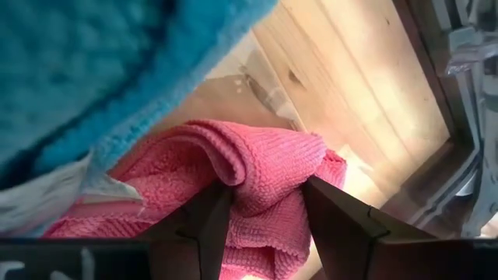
I'm trying to aim at the pink towel at (x=264, y=166) — tell me the sideways and up/down shift. Use meters.
-> 0.004 m to the left and 0.016 m up.
